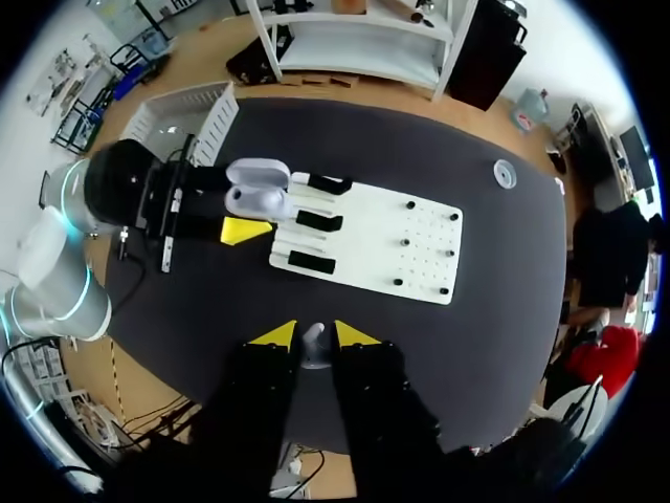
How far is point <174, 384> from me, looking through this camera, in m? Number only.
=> 0.325
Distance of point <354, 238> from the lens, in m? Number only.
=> 0.333
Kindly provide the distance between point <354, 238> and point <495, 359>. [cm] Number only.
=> 36.9
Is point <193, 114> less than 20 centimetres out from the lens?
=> No.
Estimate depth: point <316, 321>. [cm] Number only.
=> 32.5
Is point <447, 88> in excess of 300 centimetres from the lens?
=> No.
